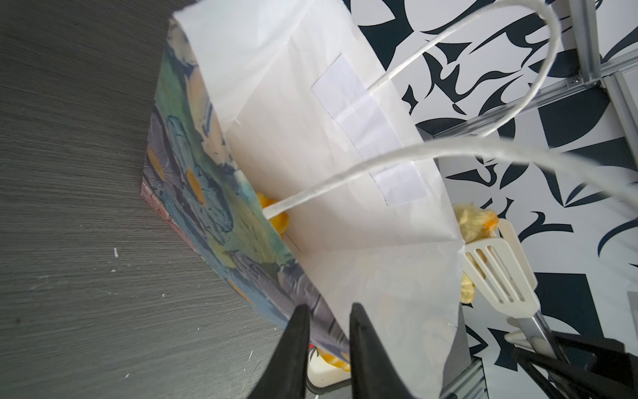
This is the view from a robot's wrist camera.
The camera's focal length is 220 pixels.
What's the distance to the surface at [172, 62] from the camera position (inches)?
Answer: 3.1 in.
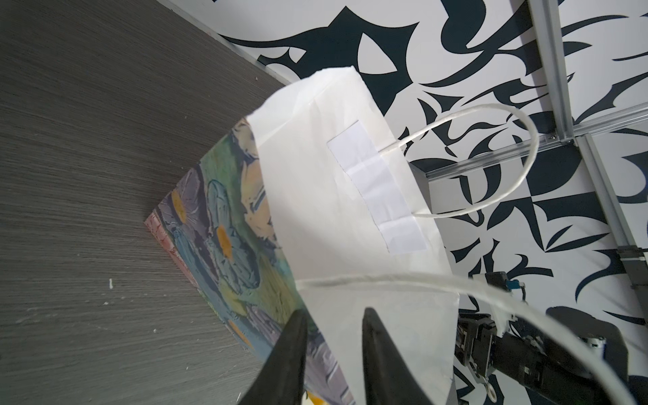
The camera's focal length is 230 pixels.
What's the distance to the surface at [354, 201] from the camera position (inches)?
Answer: 9.6 in.
